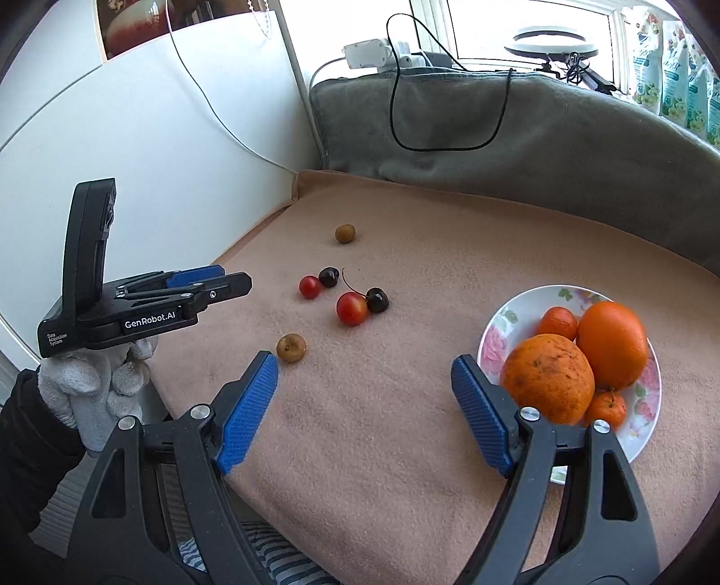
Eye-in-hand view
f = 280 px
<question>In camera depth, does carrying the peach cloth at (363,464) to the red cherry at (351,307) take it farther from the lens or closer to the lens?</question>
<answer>Farther.</answer>
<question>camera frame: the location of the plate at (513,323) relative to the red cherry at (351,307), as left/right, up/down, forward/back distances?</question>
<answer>14.0 centimetres right / 1.2 centimetres down / 5.4 centimetres back.</answer>
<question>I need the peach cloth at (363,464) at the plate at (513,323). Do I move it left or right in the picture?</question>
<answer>Right.</answer>
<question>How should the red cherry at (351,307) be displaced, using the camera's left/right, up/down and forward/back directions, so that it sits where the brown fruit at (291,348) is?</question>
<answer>5.5 centimetres left / 3.7 centimetres down / 2.0 centimetres back.</answer>
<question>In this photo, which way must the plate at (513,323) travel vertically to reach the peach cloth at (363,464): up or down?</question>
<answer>Down.</answer>
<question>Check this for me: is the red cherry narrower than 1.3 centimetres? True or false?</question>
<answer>False.</answer>
